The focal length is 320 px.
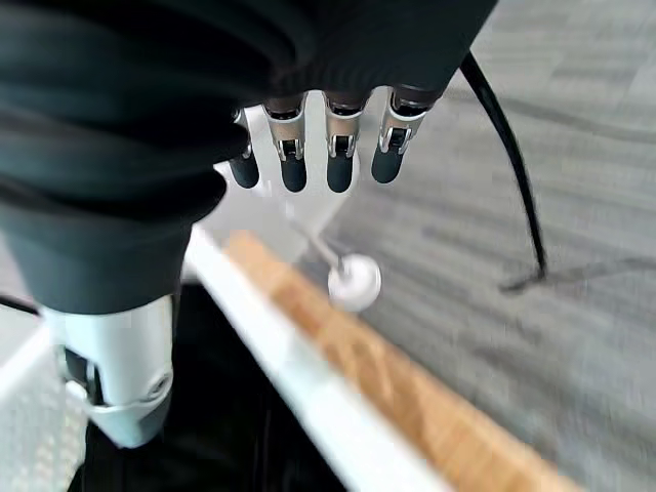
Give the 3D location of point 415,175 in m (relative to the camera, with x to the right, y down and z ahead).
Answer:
(0.277, -0.231, 0.863)

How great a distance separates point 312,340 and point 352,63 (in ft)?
0.554

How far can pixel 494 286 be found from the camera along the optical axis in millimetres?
628

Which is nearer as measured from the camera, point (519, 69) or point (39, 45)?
point (39, 45)

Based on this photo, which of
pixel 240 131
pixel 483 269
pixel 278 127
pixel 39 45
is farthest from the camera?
pixel 483 269

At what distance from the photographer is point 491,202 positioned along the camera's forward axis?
715mm

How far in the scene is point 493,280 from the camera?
0.634 meters

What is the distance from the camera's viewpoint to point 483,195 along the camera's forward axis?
733 millimetres

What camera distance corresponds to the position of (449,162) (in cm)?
82.6

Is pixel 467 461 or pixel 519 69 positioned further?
pixel 519 69

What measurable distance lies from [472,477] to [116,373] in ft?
0.550

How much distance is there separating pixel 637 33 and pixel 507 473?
107.9 centimetres

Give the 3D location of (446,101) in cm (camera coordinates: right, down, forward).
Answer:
(38.8, -46.4, 93.5)

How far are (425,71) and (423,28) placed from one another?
1.2 cm

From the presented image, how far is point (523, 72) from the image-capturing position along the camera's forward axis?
2.766ft

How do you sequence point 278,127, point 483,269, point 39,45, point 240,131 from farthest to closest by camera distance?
point 483,269
point 278,127
point 240,131
point 39,45

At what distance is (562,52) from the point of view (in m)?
0.808

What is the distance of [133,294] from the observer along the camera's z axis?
5.9 cm

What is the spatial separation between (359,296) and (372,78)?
2.255ft

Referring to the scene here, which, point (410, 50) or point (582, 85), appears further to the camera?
point (582, 85)

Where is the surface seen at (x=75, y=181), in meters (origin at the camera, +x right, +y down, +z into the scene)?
(-0.031, -0.011, 0.043)

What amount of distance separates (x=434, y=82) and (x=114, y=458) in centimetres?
20.1

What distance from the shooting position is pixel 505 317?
593 mm
